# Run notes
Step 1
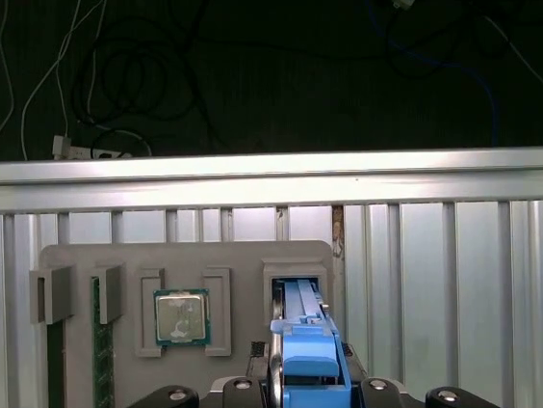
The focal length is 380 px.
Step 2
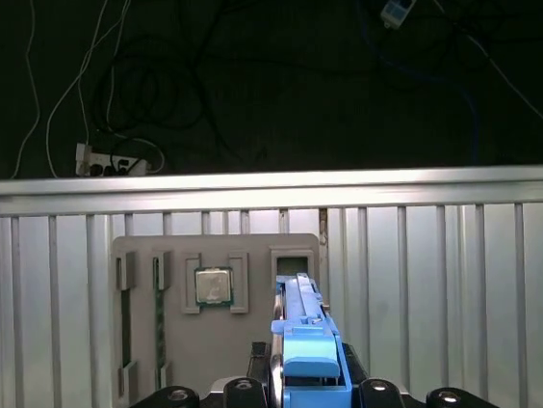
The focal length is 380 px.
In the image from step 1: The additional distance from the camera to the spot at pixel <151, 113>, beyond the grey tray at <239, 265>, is 86.2 centimeters.
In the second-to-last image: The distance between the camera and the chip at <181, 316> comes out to 25.3 centimeters.
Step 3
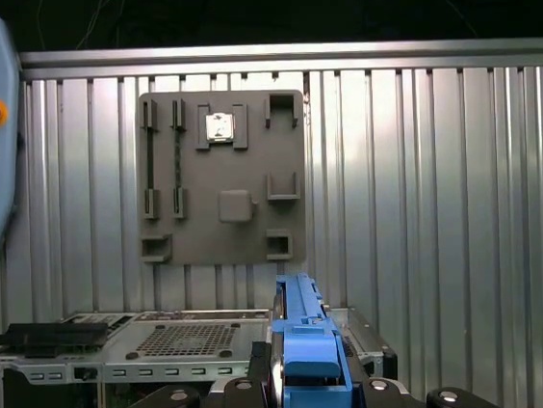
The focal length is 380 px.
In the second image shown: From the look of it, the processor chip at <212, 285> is 36.7 centimeters from the camera.
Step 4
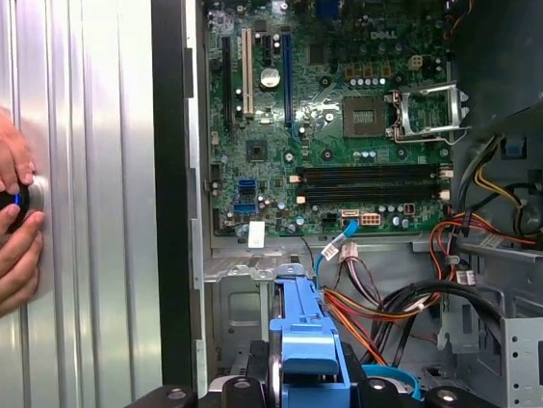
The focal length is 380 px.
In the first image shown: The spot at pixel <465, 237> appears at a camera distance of 27.1 centimeters.
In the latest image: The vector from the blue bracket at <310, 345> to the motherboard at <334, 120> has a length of 30.3 centimeters.
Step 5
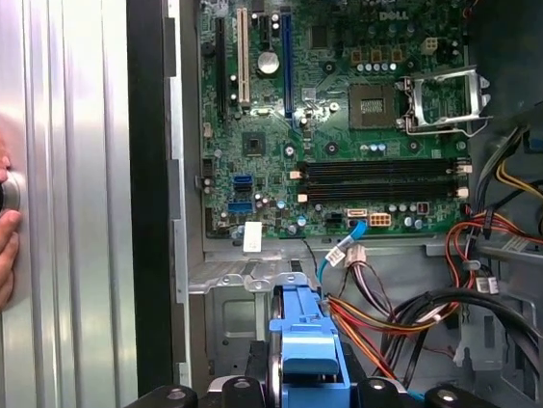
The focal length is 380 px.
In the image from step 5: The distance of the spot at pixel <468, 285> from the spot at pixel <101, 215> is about 34.4 centimeters.
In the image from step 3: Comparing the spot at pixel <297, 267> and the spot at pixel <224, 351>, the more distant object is the spot at pixel <297, 267>.
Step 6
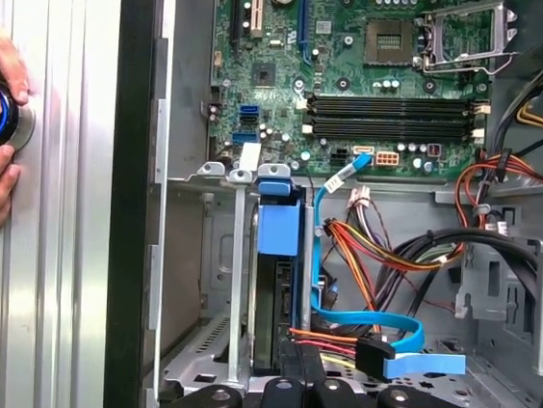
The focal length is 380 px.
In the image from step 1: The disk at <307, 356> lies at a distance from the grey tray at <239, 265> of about 15.3 centimeters.
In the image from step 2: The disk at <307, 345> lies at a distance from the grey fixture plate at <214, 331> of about 27.6 centimeters.
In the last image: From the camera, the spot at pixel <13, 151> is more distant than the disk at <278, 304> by 17.8 centimeters.
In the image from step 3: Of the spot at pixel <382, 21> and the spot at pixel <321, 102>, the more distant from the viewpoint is the spot at pixel <382, 21>.
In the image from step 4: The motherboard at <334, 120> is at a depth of 38.6 centimeters.
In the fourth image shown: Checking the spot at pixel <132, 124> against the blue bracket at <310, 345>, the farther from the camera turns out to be the spot at pixel <132, 124>.
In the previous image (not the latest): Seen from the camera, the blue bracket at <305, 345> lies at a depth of 11.7 centimeters.
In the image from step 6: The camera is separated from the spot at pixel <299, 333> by 19.8 centimeters.
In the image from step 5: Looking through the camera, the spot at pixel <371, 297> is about 32.4 centimeters away.
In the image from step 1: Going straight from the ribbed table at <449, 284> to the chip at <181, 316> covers 19.0 centimeters.
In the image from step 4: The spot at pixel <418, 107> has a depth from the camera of 38.3 centimeters.
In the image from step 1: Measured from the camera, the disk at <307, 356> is 11.5 centimeters away.
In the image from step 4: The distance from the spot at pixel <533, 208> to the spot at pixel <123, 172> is 43.3 centimeters.
